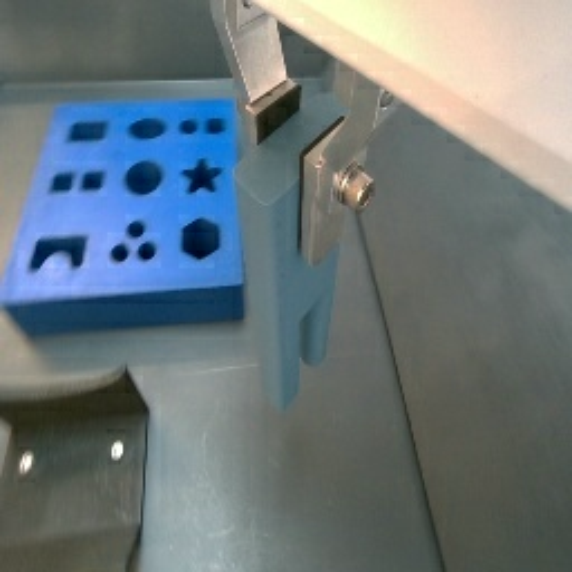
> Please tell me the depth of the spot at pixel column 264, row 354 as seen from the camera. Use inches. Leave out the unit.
7.8
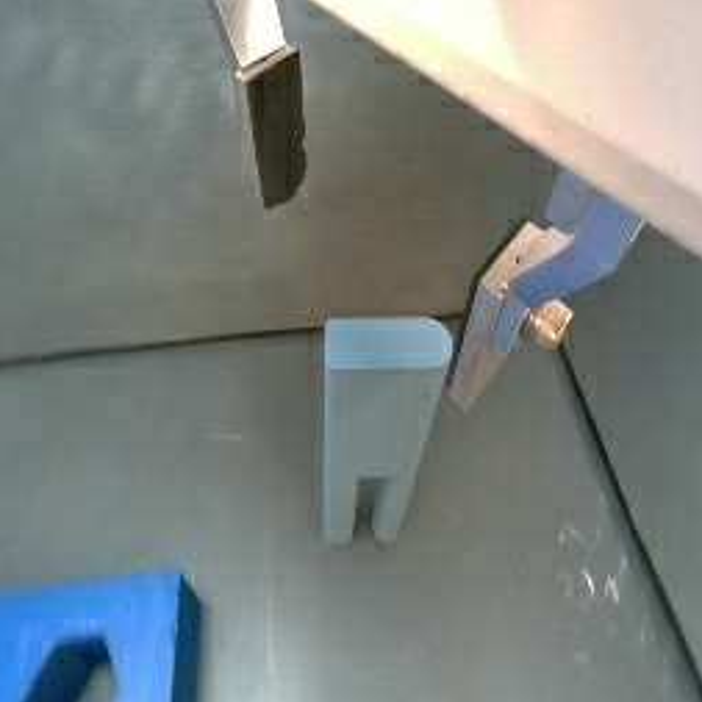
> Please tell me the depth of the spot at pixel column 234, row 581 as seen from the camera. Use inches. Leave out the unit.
10.8
